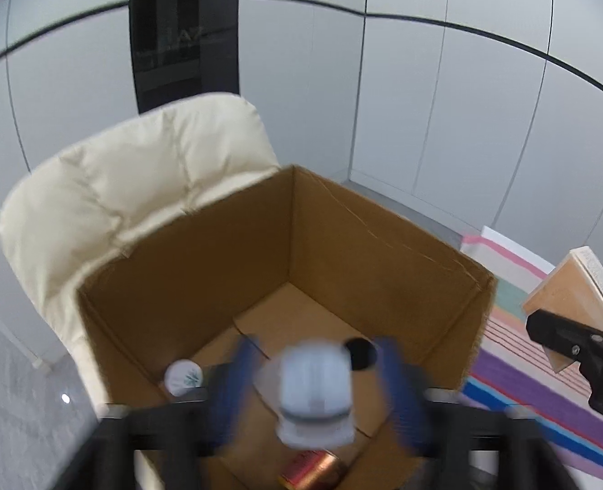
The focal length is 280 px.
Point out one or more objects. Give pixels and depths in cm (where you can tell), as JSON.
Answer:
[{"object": "padded cream chair", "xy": [127, 191], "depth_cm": 37.1}, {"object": "open cardboard box", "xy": [363, 254], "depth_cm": 33.8}, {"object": "blurred pale blue-white bottle", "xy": [315, 395]}, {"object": "copper-red can", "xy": [313, 472], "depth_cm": 21.0}, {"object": "striped cloth", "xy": [544, 386]}, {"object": "white round jar", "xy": [183, 377], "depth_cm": 31.7}]

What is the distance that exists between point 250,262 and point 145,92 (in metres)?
0.69

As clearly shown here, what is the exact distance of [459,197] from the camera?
1214 mm

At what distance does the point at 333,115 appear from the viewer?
4.294 ft

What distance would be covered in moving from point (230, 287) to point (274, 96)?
0.91 meters

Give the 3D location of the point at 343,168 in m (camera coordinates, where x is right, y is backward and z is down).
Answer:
(0.246, -1.601, -0.460)

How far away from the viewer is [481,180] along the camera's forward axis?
1088 mm

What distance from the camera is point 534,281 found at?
0.44m

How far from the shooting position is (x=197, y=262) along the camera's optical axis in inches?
11.60

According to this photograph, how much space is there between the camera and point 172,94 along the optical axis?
2.349 feet

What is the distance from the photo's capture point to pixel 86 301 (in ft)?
0.63

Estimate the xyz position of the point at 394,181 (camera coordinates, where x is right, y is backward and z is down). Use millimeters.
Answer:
(510, -1468, -363)

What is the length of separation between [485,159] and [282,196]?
113.8 cm

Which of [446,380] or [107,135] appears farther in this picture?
[107,135]

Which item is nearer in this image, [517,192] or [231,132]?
[231,132]

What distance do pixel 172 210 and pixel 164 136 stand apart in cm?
13.1

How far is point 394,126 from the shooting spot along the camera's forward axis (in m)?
1.30
